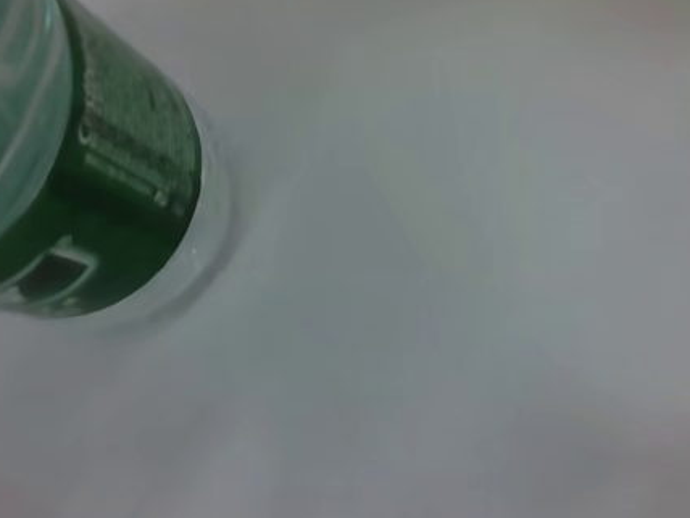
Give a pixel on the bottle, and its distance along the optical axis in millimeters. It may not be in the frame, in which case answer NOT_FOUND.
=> column 26, row 158, 142 mm
